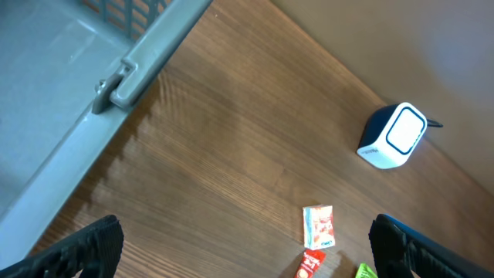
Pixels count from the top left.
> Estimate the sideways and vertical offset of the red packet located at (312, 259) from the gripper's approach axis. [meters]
0.117 meters to the right; 0.316 meters down
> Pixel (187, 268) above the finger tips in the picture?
no
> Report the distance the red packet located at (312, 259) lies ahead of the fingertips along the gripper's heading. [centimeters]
23.6 centimeters
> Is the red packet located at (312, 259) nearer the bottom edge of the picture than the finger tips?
yes
